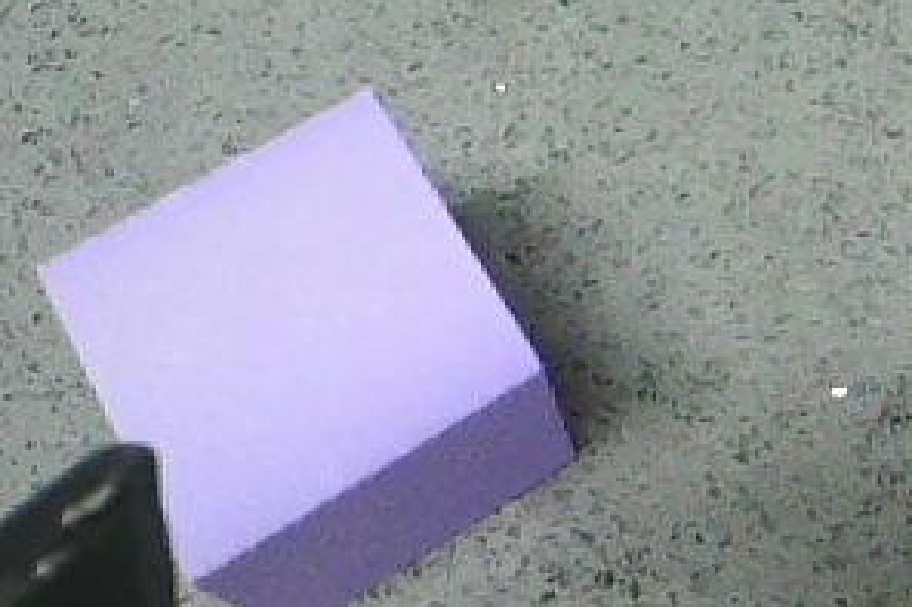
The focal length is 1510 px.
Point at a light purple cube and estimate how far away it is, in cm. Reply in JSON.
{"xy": [291, 325], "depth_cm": 24.2}
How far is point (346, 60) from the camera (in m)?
0.330
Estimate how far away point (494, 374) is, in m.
0.238
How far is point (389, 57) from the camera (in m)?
0.330
